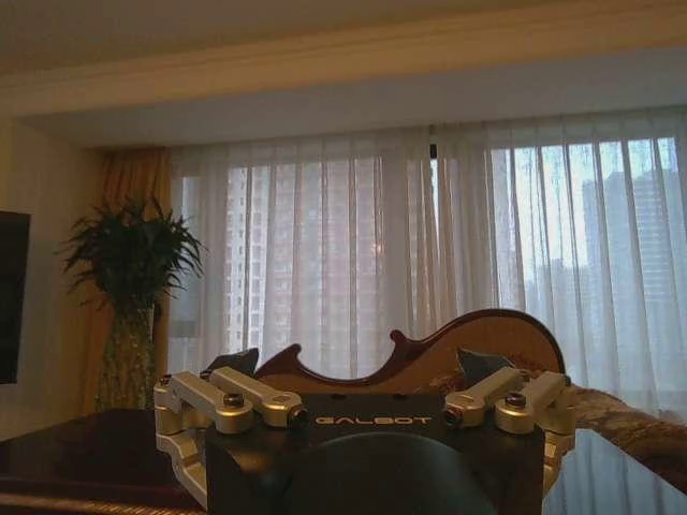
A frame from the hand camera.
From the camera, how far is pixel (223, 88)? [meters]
I'd estimate 2.23 m.
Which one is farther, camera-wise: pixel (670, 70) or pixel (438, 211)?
Pixel (438, 211) is the farther one.
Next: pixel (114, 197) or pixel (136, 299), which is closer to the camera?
Closer: pixel (136, 299)
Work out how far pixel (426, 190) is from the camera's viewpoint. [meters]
I'd estimate 2.87 m.
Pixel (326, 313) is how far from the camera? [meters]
2.88 m from the camera.
